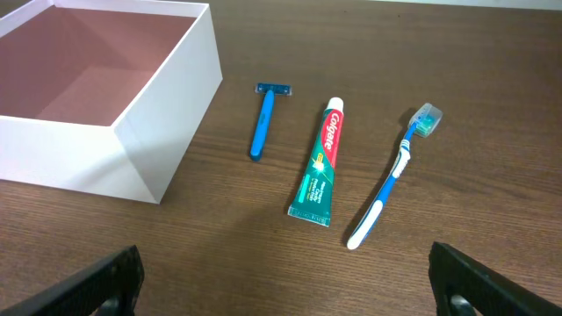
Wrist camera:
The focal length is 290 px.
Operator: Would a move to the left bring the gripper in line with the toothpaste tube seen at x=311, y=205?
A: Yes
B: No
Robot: B
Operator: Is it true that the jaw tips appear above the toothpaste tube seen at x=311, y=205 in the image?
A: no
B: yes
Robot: A
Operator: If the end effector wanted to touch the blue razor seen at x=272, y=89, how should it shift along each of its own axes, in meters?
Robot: left: 0.01 metres, up: 0.00 metres, forward: 0.27 metres
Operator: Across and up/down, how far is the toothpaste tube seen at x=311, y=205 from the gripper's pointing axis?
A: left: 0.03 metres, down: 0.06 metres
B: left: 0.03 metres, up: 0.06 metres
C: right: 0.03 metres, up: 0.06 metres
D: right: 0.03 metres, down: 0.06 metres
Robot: D
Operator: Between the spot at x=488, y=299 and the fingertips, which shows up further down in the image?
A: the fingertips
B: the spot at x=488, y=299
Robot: B
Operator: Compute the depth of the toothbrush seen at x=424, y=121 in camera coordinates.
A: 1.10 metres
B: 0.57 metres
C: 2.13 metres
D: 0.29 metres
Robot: D
